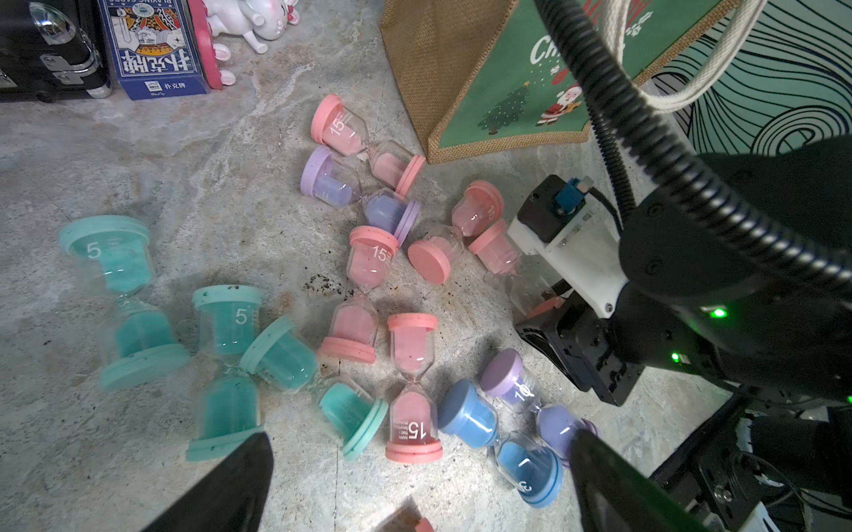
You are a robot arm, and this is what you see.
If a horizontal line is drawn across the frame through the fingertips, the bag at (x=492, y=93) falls above it.
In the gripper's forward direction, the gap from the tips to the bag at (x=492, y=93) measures 0.254 m.
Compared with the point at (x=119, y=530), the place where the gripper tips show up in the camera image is higher.
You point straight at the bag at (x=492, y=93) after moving 0.068 m right and 0.102 m up.
